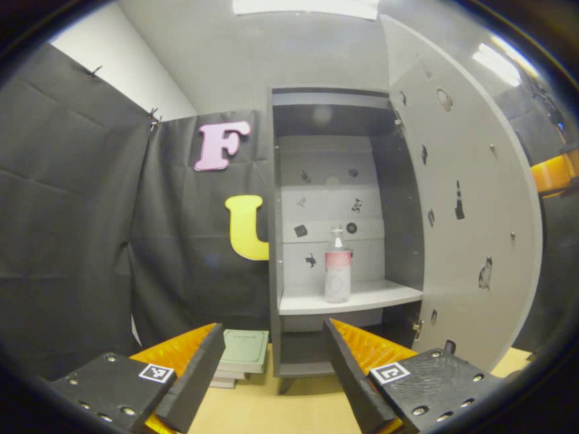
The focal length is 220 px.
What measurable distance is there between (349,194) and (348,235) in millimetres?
176

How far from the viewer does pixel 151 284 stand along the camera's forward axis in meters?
0.850

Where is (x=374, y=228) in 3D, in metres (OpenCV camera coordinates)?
(0.325, 0.047, 0.764)

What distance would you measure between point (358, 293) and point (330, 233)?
0.924ft

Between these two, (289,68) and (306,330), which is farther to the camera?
(289,68)

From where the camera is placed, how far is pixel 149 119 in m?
1.072

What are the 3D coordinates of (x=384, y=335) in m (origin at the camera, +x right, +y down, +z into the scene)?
(0.336, 0.459, 0.579)

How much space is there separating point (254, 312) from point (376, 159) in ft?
2.945

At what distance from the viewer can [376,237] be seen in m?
0.758

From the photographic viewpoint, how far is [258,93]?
2.241 metres

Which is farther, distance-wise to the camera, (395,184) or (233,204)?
(233,204)

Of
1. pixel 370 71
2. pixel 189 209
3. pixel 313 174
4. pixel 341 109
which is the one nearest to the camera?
pixel 341 109

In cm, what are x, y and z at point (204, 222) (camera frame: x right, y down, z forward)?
(-39.4, 3.0, 93.9)

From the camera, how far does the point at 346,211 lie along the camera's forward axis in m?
0.781

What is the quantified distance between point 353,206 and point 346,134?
13.83 inches

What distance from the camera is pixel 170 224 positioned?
36.23 inches

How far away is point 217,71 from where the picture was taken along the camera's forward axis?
178.1 centimetres

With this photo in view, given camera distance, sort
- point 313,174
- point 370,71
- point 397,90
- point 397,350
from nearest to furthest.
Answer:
point 397,350 < point 397,90 < point 313,174 < point 370,71

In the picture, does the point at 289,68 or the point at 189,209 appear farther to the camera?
the point at 289,68

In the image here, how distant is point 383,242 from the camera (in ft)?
2.469

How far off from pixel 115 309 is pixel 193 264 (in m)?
0.492

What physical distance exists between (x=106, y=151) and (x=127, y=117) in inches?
12.94

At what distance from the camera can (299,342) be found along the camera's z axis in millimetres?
594
